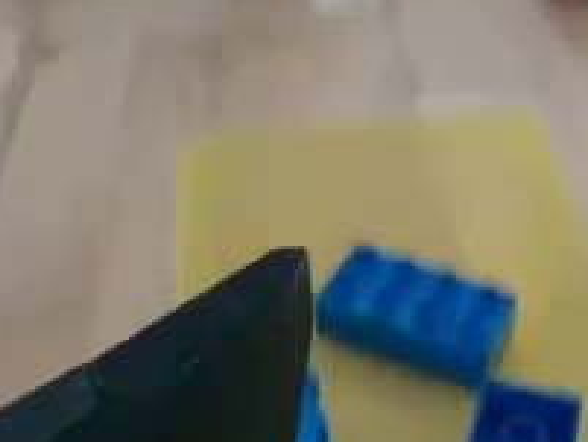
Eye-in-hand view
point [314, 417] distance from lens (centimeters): 27.8
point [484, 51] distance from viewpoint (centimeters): 49.7
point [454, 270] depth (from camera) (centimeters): 36.1
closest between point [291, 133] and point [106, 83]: point [291, 133]
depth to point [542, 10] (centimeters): 53.1
